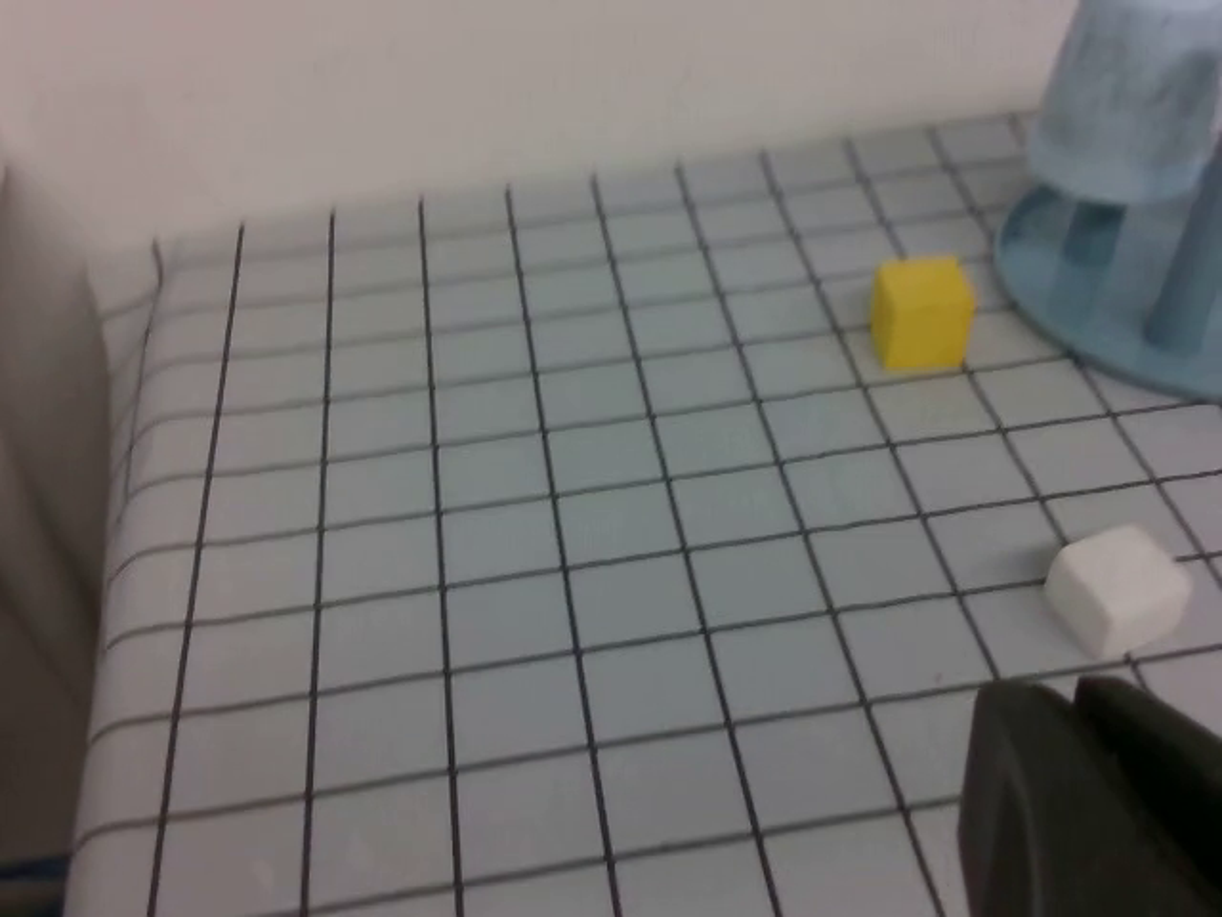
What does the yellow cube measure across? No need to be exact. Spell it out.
Five centimetres
